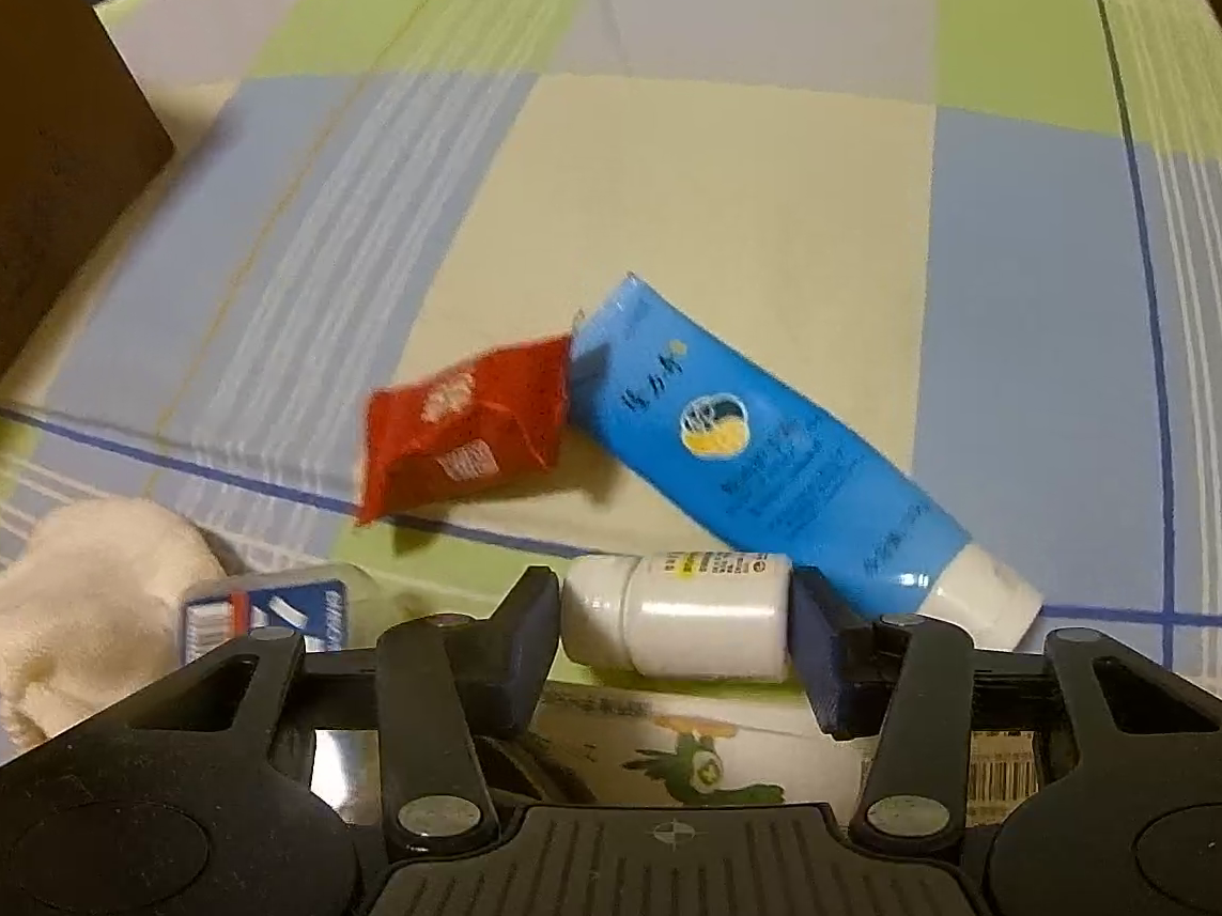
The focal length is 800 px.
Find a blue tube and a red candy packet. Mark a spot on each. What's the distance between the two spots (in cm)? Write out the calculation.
Blue tube: at (760, 467), depth ≈ 19.3 cm
Red candy packet: at (481, 423), depth ≈ 18.4 cm
Gap in the image plane ≈ 6.7 cm
Depth gap = 19.3 - 18.4 = 0.9 cm
Straight-line distance = √(gap in the image plane² + depth gap²) = √(6.7² + 0.9²) = 6.8 cm
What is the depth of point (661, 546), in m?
0.195
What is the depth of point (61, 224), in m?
0.242
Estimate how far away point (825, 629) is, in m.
0.108
